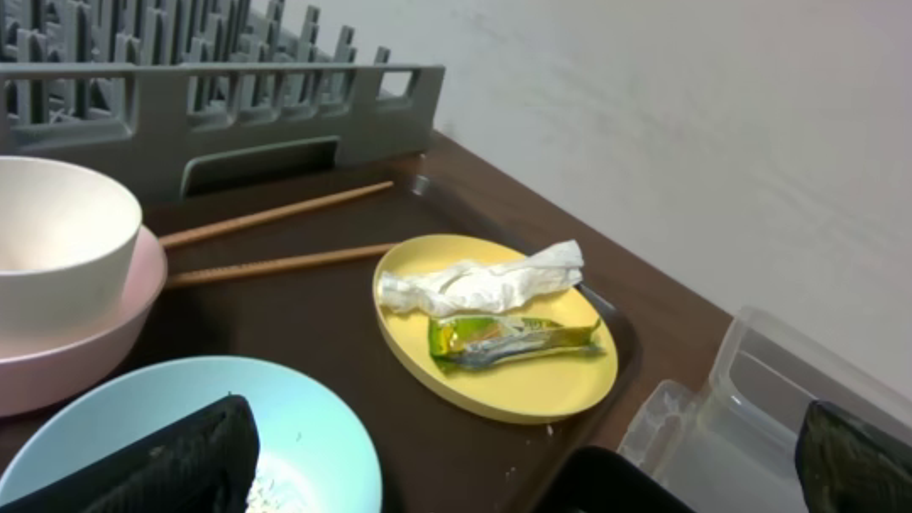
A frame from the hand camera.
(1) How far the fingers are from the blue bowl seen at column 312, row 432? (in centimetres) Reply in plain English.
Solution: The fingertips are 19.1 centimetres from the blue bowl seen at column 312, row 432.
(2) Is it the plate seen at column 533, row 391 or the brown tray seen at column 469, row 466 that's closer to the gripper fingers? Reply in plain English.
Solution: The brown tray is the closer one.
(3) How much left-right adjustment before the fingers are lined up with the white cup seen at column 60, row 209? (in centimetres) Reply in plain English.
Solution: Best guess: 23.5 centimetres left.
(4) Distance of the pale pink bowl seen at column 29, row 381 from the gripper fingertips? (in centimetres) Reply in plain English.
Solution: About 22.8 centimetres.
